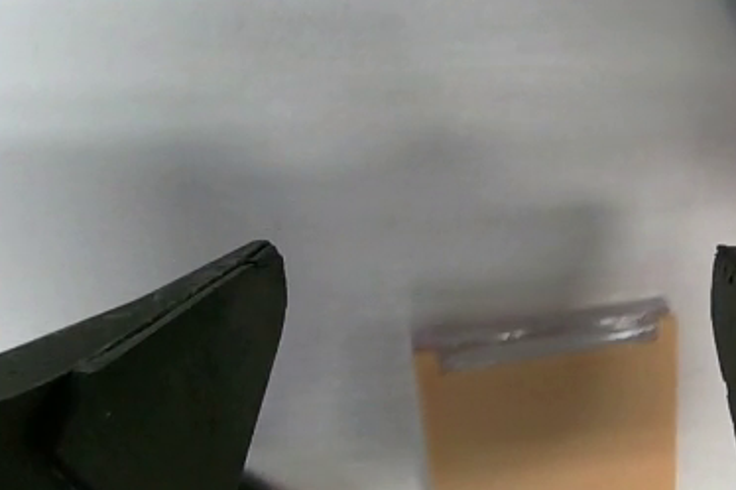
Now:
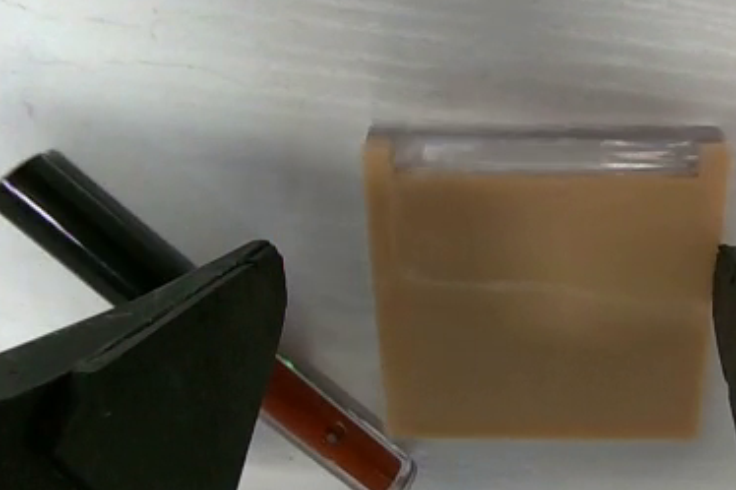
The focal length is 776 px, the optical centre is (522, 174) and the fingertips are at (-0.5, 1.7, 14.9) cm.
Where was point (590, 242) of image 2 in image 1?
[588, 400]
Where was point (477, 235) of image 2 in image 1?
[504, 410]
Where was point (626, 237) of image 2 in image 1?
[614, 391]
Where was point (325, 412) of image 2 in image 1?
out of view
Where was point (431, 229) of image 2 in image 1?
[469, 412]
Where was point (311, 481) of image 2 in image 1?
out of view
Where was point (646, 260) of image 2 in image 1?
[630, 405]
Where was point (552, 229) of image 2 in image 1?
[559, 396]
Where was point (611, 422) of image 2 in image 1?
out of view
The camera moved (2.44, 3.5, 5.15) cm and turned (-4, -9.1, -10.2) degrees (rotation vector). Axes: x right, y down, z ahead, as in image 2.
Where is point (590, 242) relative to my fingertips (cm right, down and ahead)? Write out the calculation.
Match in image 1: (588, 400)
Lens distortion: small
Corrected for the turn = (588, 400) rotated by (4, 9.1, 10.2) degrees = (675, 366)
Parallax in y = 366 - 242 = 124 px
Pixels from centre = 366 - 174 = 192 px
Depth = (focal length × move down - pixels from centre × move ahead) / parallax = (776 × 3.5 - 192 × 5.15) / 124 = (2716 - 988.8) / 124 = 1727.2 / 124 = 13.9 cm
Right of the camera = (x - centre x) × depth / focal length = (590 - 522) × 13.9 / 776 = 1.2 cm
Down from the camera = (y - centre y) × depth / focal length = (242 - 174) × 13.9 / 776 = 1.2 cm
From the fingertips = (right, down, depth) - fingertips = (1.2, 1.2, 13.9) - (-0.5, 1.7, 14.9) = (1.7, -0.5, -1.0) cm
Between the fingers? yes
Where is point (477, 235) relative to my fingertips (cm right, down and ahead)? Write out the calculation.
Match in image 1: (504, 410)
Lens distortion: small
Corrected for the turn = (504, 410) rotated by (4, 9.1, 10.2) degrees = (590, 357)
Parallax in y = 357 - 235 = 122 px
Pixels from centre = 357 - 174 = 183 px
Depth = (focal length × move down - pixels from centre × move ahead) / parallax = (776 × 3.5 - 183 × 5.15) / 122 = (2716 - 942.45) / 122 = 1773.55 / 122 = 14.5 cm
Right of the camera = (x - centre x) × depth / focal length = (477 - 522) × 14.5 / 776 = -0.8 cm
Down from the camera = (y - centre y) × depth / focal length = (235 - 174) × 14.5 / 776 = 1.1 cm
From the fingertips = (right, down, depth) - fingertips = (-0.8, 1.1, 14.5) - (-0.5, 1.7, 14.9) = (-0.3, -0.6, -0.4) cm
Between the fingers? yes
